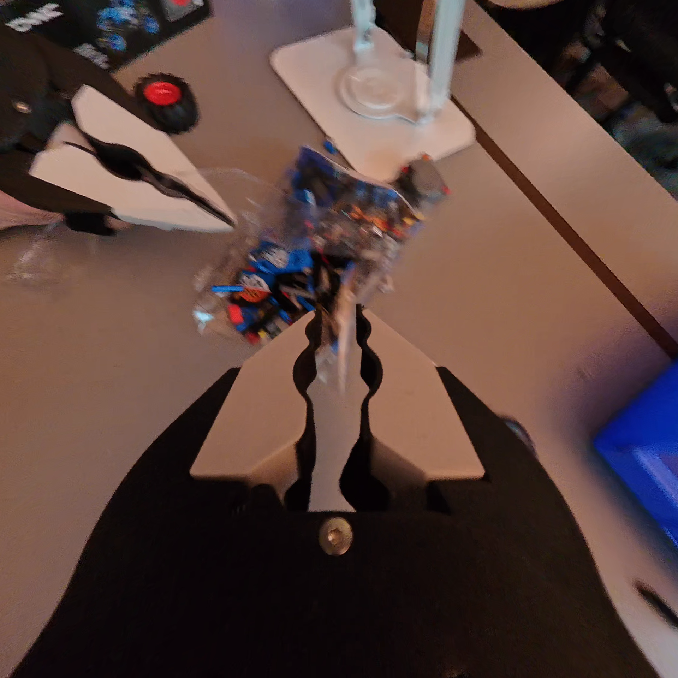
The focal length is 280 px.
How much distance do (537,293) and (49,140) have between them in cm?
39.9

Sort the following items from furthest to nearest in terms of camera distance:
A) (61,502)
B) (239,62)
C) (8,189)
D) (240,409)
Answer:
(239,62)
(61,502)
(8,189)
(240,409)

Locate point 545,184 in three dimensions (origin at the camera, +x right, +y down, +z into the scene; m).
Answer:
(0.244, -0.182, 0.336)

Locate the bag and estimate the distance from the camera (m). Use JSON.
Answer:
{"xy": [330, 238], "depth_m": 0.254}

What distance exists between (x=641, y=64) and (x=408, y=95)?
116.6 cm

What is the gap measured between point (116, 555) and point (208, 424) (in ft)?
0.096

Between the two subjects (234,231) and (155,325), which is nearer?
(155,325)

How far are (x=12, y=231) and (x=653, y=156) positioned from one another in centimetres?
236.7

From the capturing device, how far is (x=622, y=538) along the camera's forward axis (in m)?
0.233

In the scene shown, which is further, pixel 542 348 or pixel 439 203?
pixel 439 203

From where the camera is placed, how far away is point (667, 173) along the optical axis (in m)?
1.428

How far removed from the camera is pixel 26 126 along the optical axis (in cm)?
15.3

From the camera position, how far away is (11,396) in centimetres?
21.5

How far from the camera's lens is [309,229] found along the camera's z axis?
0.258 metres

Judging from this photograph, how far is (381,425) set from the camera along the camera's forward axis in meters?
0.075

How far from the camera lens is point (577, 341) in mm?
281

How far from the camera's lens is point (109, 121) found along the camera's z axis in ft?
0.546

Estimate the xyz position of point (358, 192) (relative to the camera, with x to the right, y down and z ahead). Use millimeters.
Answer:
(18, -140, 273)
